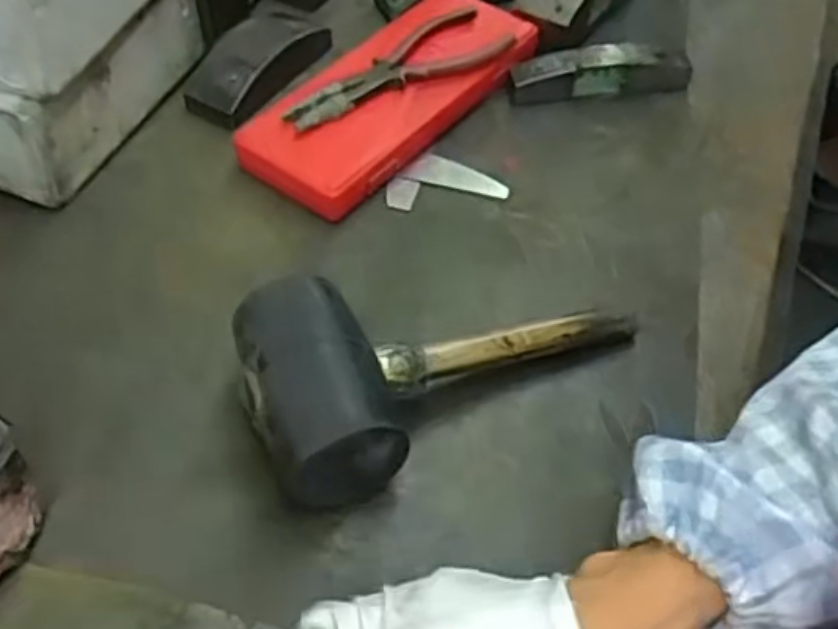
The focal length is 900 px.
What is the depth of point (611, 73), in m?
0.68
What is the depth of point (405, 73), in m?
0.66
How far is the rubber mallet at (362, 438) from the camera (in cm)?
49.4
